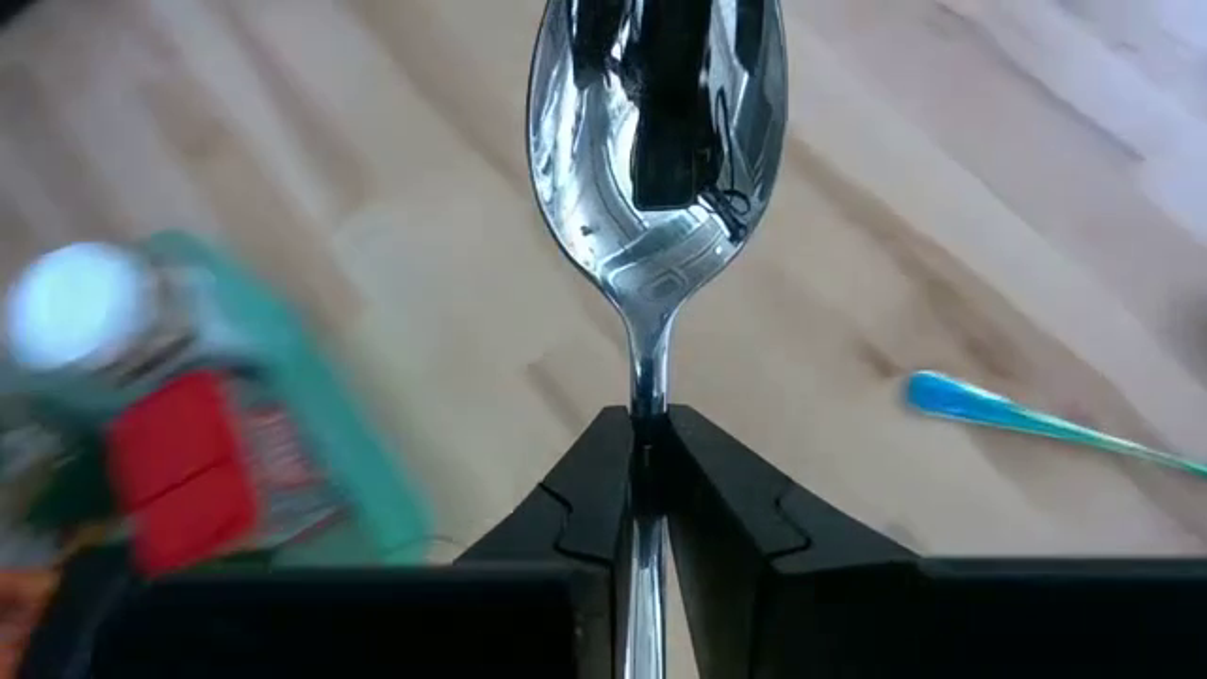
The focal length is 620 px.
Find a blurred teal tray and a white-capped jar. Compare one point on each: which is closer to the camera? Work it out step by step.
Blurred teal tray: at (300, 408), depth ≈ 25.2 cm
White-capped jar: at (76, 308), depth ≈ 21.5 cm
Comparison: 21.5 < 25.2
Answer: white-capped jar
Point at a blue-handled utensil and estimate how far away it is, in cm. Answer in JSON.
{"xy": [1047, 425], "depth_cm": 27.0}
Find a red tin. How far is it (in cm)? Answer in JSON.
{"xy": [180, 463], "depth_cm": 22.6}
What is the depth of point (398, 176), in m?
0.332
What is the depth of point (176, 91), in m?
0.367
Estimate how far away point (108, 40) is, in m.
0.384
